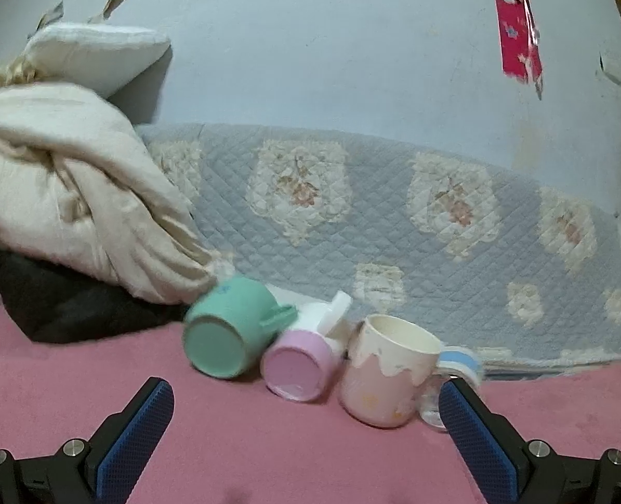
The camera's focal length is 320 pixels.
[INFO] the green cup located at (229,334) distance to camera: 0.285 m
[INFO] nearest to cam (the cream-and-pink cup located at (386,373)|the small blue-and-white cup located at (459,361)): the cream-and-pink cup
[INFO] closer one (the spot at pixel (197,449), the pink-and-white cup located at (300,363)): the spot at pixel (197,449)
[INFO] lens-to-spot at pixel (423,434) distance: 0.268 m
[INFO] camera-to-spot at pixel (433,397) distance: 0.297 m
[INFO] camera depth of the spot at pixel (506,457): 0.056 m
